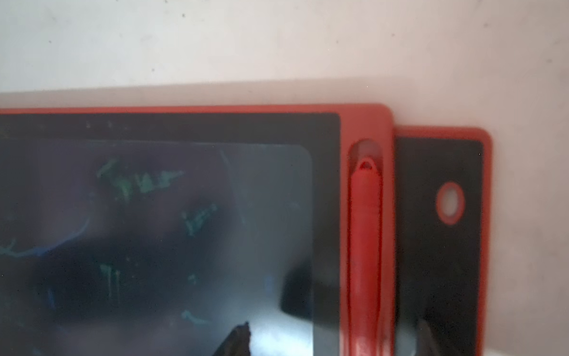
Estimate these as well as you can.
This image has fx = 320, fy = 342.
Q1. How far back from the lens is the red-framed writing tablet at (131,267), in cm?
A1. Approximately 14.3 cm

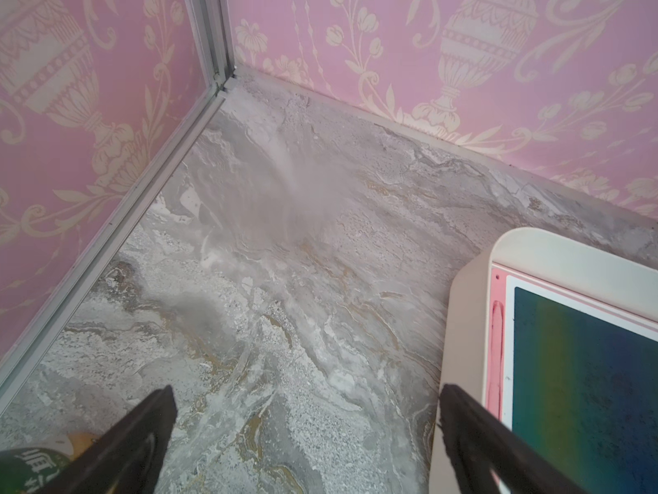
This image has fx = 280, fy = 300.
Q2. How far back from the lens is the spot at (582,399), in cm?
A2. Approximately 27.0 cm

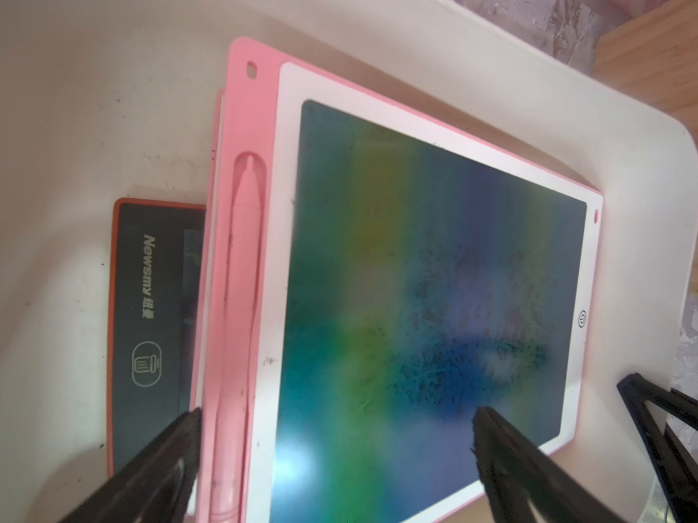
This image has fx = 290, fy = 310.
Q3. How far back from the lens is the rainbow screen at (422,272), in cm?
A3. Approximately 14.0 cm

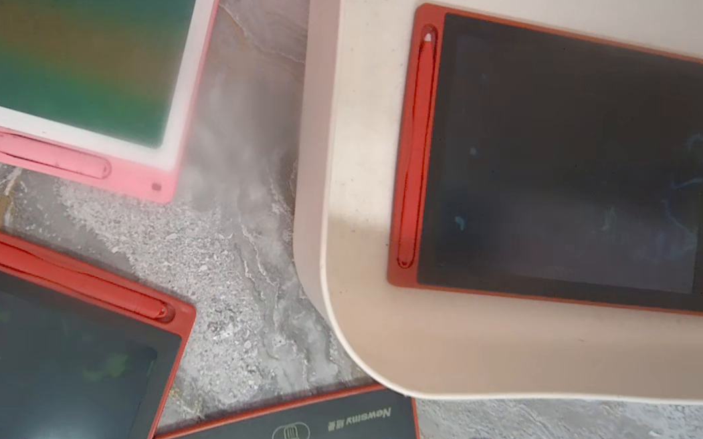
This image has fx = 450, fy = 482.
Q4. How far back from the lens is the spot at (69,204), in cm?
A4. Approximately 19.9 cm

